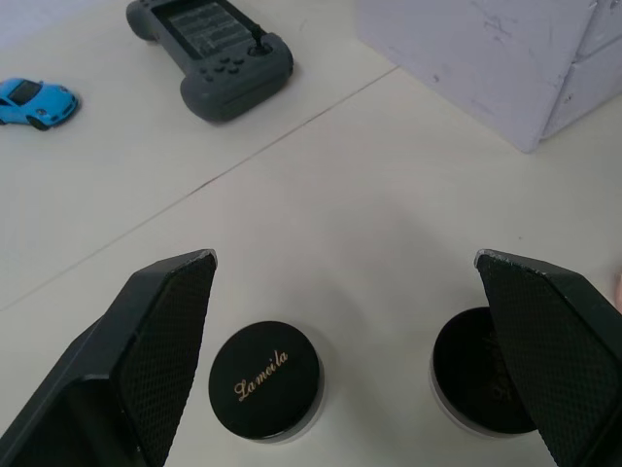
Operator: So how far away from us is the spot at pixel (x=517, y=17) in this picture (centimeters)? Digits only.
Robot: 19.9
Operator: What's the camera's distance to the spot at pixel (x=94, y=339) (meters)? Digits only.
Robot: 0.060
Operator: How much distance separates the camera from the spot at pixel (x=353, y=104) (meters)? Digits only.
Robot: 0.309
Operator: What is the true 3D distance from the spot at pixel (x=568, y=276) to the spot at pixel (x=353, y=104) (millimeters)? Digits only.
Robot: 261
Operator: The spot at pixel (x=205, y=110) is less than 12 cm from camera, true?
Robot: nope
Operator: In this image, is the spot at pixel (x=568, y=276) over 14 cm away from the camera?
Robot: nope
